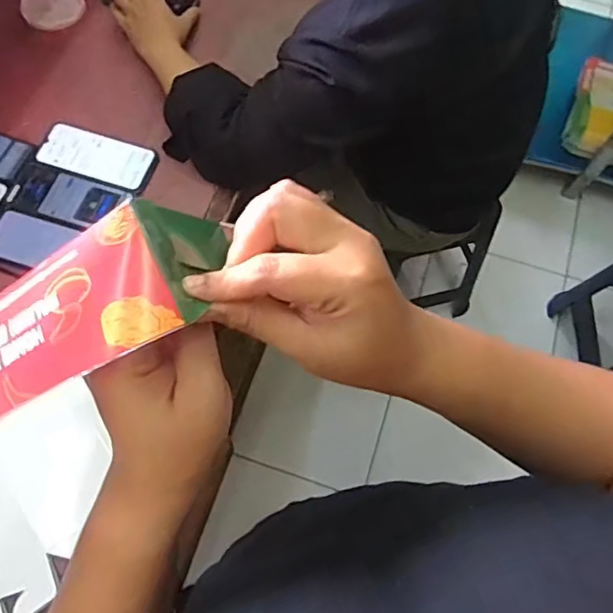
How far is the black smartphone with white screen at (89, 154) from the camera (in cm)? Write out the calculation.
Edges: (47, 134), (154, 169)
Actual size across the line of sight ≈ 16.6 cm
Size in pixels = √((154 - 47)² + (169 - 134)²) = 113 px
Focal length ≈ 570 px
Distance = focal length × actual size / size in pixels = 570 × 16.6 / 113 = 83.7 cm
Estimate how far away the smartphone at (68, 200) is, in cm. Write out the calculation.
Edges: (16, 180), (114, 208)
Actual size across the line of sight ≈ 14.5 cm
Size in pixels = √((114 - 16)² + (208 - 180)²) = 102 px
Distance = focal length × actual size / size in pixels = 570 × 14.5 / 102 = 81.0 cm
